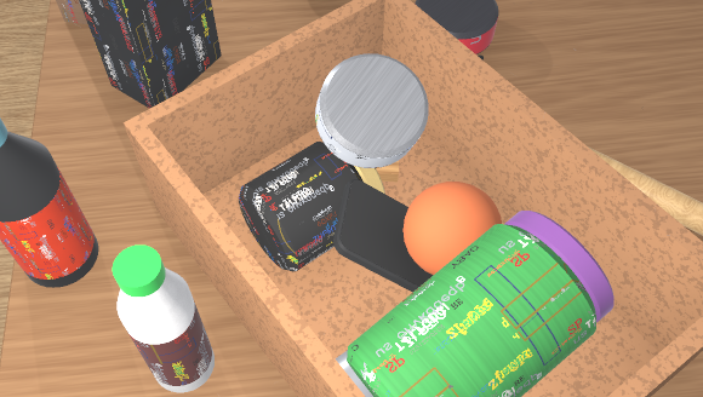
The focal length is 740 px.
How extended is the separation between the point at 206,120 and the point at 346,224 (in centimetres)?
16.4

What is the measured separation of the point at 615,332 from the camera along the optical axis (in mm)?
591

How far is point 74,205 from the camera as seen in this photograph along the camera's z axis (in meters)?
0.575

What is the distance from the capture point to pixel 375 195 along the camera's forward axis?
0.546m

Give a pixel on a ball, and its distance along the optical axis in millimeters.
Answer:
(446, 223), 483 millimeters

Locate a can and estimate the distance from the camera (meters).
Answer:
[462,11], 0.752 meters

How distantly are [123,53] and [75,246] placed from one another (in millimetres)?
192

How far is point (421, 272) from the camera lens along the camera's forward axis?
525mm

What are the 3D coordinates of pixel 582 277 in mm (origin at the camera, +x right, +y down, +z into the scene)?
(131, 45, 421)

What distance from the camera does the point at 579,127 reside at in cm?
71.4

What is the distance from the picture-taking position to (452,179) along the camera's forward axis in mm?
674

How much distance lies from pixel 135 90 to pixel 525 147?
374 mm

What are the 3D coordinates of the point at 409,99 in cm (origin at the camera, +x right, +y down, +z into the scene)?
(4.4, -7.5, 56.9)

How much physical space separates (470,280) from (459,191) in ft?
0.287

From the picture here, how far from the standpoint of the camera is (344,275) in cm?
61.7

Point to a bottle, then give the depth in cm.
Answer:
(163, 320), 46.5 cm

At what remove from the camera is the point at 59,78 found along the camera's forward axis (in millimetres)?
745
